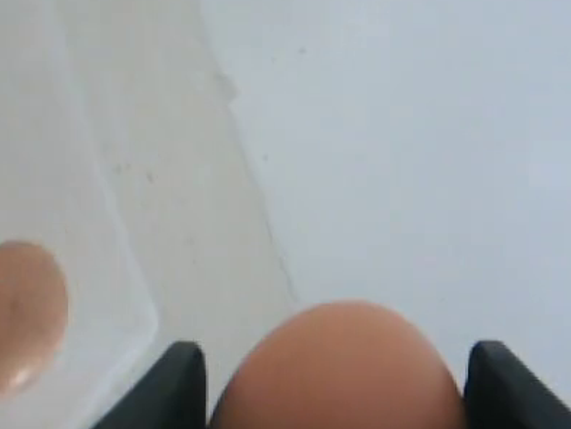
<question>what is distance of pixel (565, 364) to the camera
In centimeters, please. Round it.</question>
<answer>roughly 52 cm</answer>
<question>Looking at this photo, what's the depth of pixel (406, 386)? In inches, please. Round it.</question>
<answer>roughly 4 in</answer>
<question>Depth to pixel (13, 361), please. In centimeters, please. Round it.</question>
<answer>roughly 24 cm</answer>
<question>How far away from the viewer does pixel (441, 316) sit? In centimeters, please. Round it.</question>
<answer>roughly 54 cm</answer>
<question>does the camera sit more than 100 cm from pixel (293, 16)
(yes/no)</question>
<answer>no</answer>
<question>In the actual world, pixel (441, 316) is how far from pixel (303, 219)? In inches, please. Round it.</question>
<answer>roughly 5 in</answer>
